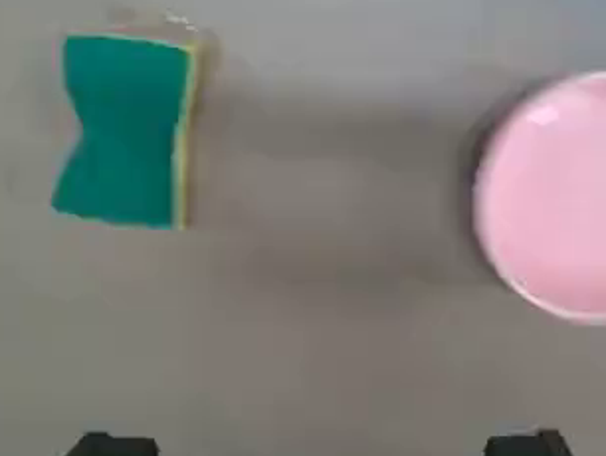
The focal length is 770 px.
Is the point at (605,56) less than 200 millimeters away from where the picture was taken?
no
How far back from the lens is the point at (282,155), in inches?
18.1 inches
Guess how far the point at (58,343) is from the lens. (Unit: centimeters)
50.6 centimeters
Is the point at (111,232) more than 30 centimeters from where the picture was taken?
yes
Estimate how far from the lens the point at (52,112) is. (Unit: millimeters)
465 millimeters
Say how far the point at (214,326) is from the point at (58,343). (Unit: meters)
0.101 meters
